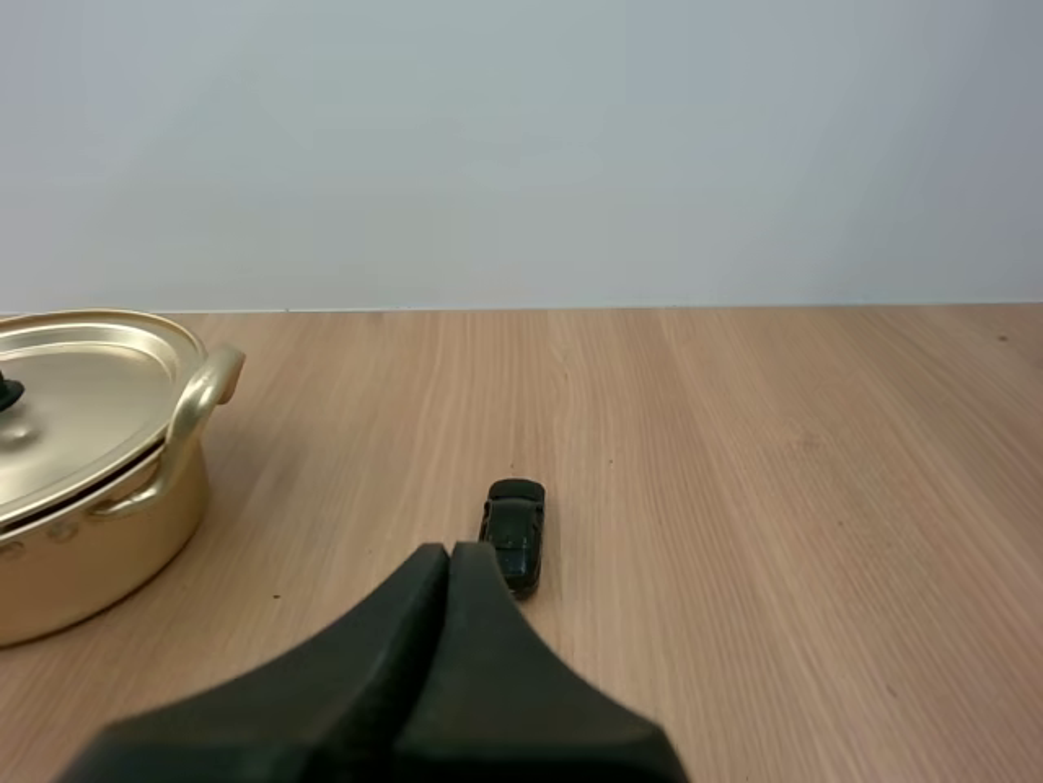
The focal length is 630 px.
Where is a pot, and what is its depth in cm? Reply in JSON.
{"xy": [90, 491], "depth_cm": 22.6}
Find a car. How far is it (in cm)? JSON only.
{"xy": [517, 532], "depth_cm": 26.9}
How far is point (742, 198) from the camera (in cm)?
43.8
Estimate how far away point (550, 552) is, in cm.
28.6
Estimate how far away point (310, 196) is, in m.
0.44
